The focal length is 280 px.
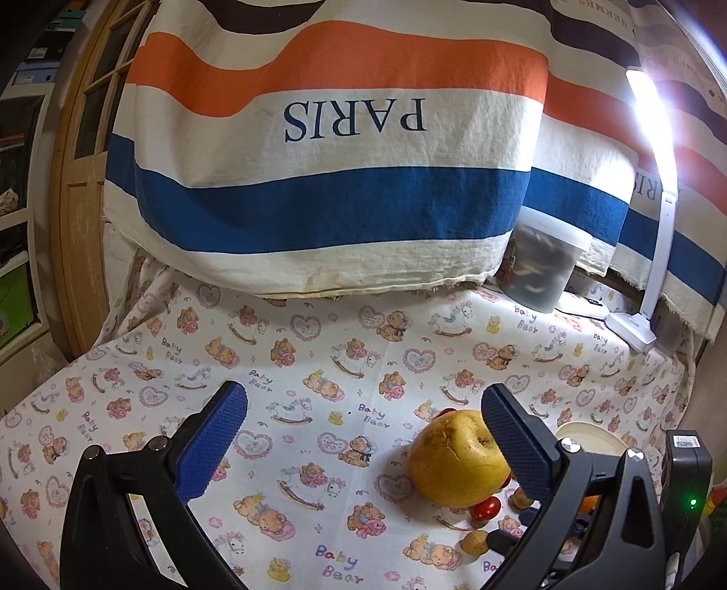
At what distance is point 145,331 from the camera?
299 mm

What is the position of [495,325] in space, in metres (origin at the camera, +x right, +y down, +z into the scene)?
(0.142, 0.024, 0.273)

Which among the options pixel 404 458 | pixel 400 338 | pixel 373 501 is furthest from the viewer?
pixel 400 338

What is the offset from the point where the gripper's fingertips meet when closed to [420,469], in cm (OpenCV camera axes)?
(4.6, 9.6, 5.7)

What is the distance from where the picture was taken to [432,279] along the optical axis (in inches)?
9.58

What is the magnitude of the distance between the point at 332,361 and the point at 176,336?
0.677ft

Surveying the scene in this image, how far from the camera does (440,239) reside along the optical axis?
229 millimetres

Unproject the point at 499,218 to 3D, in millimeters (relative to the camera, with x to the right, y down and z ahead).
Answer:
(125, -77, 224)

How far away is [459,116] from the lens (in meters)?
0.190

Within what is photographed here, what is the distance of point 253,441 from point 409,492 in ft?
0.478

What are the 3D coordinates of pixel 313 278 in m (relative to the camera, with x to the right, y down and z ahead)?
(-0.042, -0.021, 0.237)

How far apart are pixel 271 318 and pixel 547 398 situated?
370mm

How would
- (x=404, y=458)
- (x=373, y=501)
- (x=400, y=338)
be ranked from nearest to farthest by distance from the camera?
(x=373, y=501)
(x=404, y=458)
(x=400, y=338)

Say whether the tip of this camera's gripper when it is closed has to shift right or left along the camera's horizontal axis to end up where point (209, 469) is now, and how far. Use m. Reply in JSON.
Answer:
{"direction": "left", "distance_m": 0.051}

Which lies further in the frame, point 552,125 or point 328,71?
point 552,125

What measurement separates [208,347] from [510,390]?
1.251 ft

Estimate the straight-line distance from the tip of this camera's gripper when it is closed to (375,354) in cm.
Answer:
18.0

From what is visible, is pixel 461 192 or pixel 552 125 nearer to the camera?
pixel 461 192

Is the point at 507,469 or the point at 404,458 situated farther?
the point at 404,458

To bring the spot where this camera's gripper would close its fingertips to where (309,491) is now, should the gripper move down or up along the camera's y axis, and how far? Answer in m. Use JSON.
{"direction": "down", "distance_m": 0.118}

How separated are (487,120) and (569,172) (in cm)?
17.8

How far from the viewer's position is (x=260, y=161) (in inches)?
7.70

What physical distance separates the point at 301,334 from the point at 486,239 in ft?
0.718

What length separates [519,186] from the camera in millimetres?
216

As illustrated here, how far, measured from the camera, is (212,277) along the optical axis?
222 mm

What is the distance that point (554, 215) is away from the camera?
29.2cm

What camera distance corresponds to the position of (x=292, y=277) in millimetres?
235
